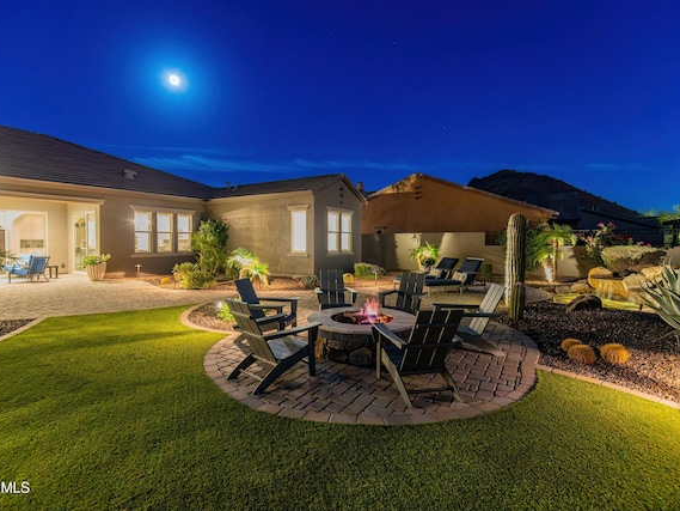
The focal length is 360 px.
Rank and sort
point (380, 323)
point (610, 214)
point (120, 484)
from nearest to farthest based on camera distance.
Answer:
point (120, 484) < point (380, 323) < point (610, 214)

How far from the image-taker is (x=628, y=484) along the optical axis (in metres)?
2.46

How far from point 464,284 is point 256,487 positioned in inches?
408

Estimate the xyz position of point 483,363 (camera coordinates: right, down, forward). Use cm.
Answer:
(187, 141, 486)

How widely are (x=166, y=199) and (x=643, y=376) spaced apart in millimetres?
15670

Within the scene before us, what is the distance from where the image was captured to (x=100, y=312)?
7.68 metres

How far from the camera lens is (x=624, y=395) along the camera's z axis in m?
3.86

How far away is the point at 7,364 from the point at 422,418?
5073mm

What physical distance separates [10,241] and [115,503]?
60.4 feet

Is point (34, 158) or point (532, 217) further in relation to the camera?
point (532, 217)

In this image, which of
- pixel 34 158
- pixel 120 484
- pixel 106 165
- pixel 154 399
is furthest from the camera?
pixel 106 165

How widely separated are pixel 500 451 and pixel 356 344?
6.74 feet

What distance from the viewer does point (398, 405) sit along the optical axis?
141 inches

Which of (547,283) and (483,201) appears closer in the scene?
(547,283)

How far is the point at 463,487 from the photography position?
2376 millimetres

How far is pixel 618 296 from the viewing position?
10288mm

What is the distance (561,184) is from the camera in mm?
48813

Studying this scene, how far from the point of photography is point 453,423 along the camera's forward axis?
3226mm

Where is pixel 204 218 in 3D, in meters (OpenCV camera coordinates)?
(-6.32, -1.73, 16.77)

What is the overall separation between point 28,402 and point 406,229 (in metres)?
19.8

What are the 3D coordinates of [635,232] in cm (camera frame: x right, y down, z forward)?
(1459, -113, 1863)

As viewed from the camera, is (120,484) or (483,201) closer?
(120,484)

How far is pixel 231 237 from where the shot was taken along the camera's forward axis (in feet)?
52.7
